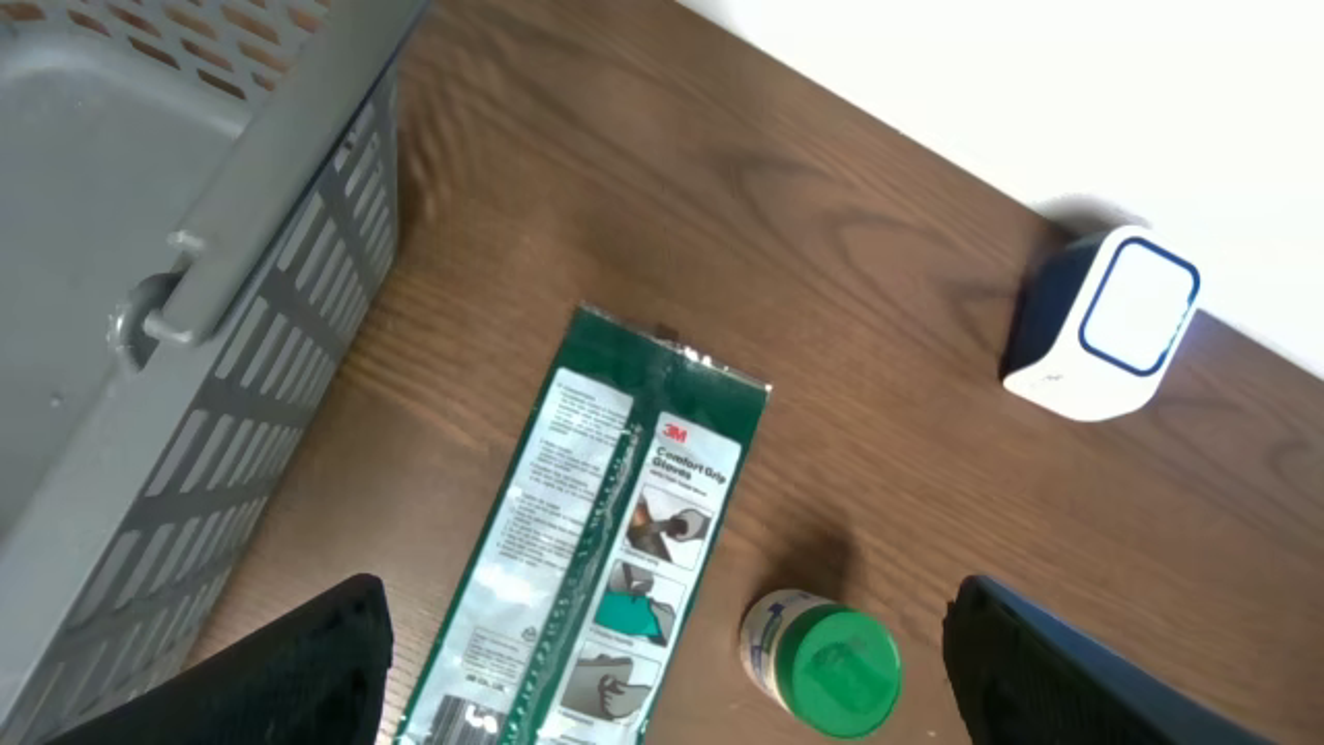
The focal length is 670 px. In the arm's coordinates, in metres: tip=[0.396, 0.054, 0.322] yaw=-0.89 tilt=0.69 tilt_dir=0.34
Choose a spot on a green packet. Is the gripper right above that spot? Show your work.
Green packet: at (563, 623)
Going straight down, the gripper lands at: (517, 527)
Offset right in the picture ≈ 0.029 m
Offset up in the picture ≈ -0.055 m
Picture right, in the arm's axes = (cos(yaw), sin(yaw)) = (cos(-0.89), sin(-0.89)) = (0.629, -0.777)
Picture up, in the arm's axes = (-sin(yaw), cos(yaw)) = (0.777, 0.629)
Move = offset right · picture right + offset up · picture up = 0.029 · (0.629, -0.777) + (-0.055) · (0.777, 0.629) = (-0.024, -0.057) m
New position = tip + move = (0.396, 0.054) + (-0.024, -0.057) = (0.372, -0.003) m
Length of the move = √((-0.024)² + (-0.057)²) = 0.062 m
Lined up (within 0.02 m)? 0.062 ≥ 0.02, so no
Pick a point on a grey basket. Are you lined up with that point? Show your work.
Grey basket: at (199, 216)
Going straight down, the gripper lands at: (517, 527)
Offset right in the picture ≈ -0.084 m
Offset up in the picture ≈ 0.072 m
Picture right, in the arm's axes = (cos(yaw), sin(yaw)) = (cos(-0.89), sin(-0.89)) = (0.629, -0.777)
Picture up, in the arm's axes = (-sin(yaw), cos(yaw)) = (0.777, 0.629)
Move = offset right · picture right + offset up · picture up = -0.084 · (0.629, -0.777) + 0.072 · (0.777, 0.629) = (0.003, 0.111) m
New position = tip + move = (0.396, 0.054) + (0.003, 0.111) = (0.399, 0.165) m
Length of the move = √(0.003² + 0.111²) = 0.111 m
Lined up (within 0.02 m)? 0.111 ≥ 0.02, so no
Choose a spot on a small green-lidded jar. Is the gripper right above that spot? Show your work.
Small green-lidded jar: at (820, 654)
Going straight down, the gripper lands at: (517, 527)
Offset right in the picture ≈ 0.157 m
Offset up in the picture ≈ -0.064 m
Picture right, in the arm's axes = (cos(yaw), sin(yaw)) = (cos(-0.89), sin(-0.89)) = (0.629, -0.777)
Picture up, in the arm's axes = (-sin(yaw), cos(yaw)) = (0.777, 0.629)
Move = offset right · picture right + offset up · picture up = 0.157 · (0.629, -0.777) + (-0.064) · (0.777, 0.629) = (0.049, -0.162) m
New position = tip + move = (0.396, 0.054) + (0.049, -0.162) = (0.445, -0.108) m
Length of the move = √(0.049² + (-0.162)²) = 0.169 m
Lined up (within 0.02 m)? 0.169 ≥ 0.02, so no
